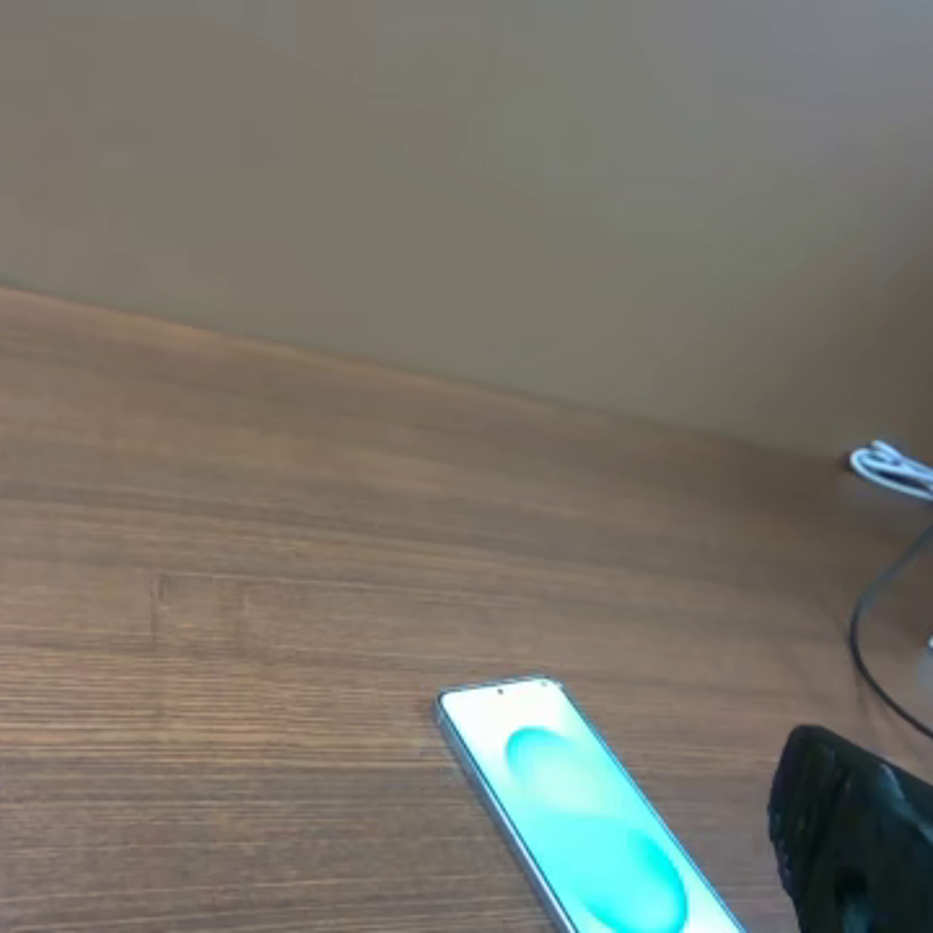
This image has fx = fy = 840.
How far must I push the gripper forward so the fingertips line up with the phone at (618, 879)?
140 mm
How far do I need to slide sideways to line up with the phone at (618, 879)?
Right 89 mm
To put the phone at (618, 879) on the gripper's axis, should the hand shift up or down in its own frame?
Down
